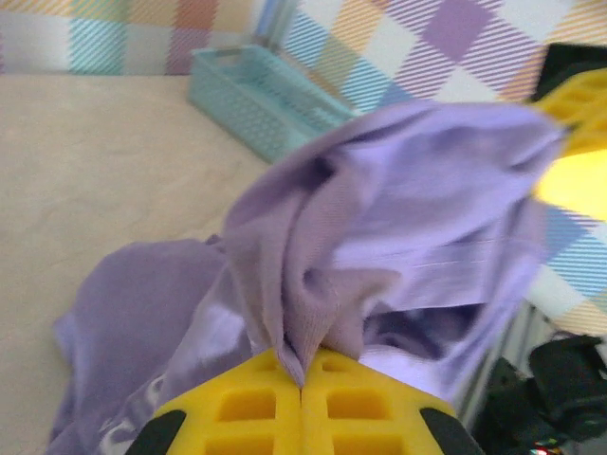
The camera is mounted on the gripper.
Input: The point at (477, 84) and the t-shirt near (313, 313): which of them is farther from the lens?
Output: the point at (477, 84)
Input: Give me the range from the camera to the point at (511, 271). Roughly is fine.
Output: 0.12m
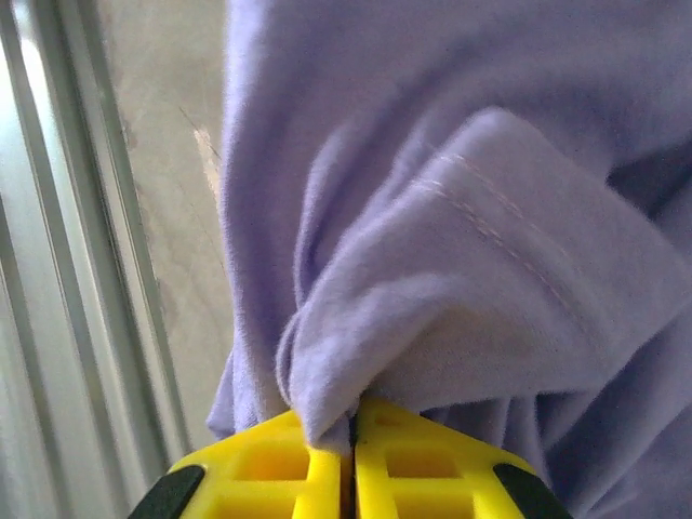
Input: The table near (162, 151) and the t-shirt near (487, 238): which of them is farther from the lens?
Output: the table
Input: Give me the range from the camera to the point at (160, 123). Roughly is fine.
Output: 0.19m
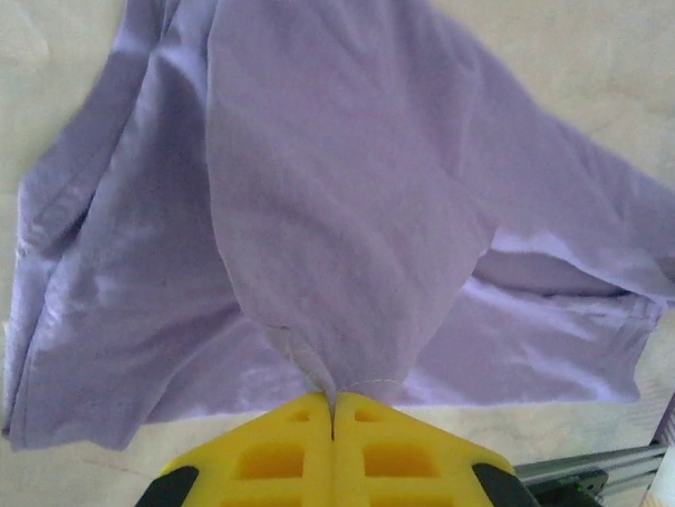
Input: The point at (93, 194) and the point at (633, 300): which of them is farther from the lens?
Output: the point at (633, 300)
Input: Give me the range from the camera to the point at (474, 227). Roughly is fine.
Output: 0.28m
